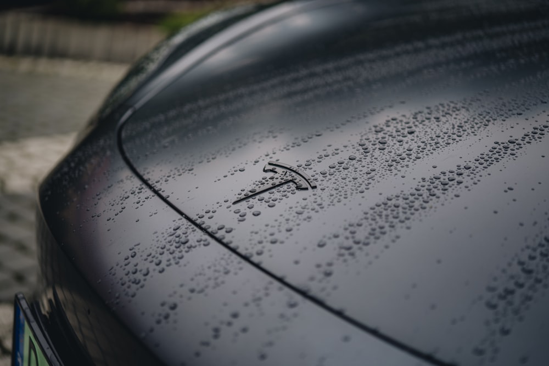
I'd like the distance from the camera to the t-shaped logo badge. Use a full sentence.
The distance from the camera to the t-shaped logo badge is 63.1 cm.
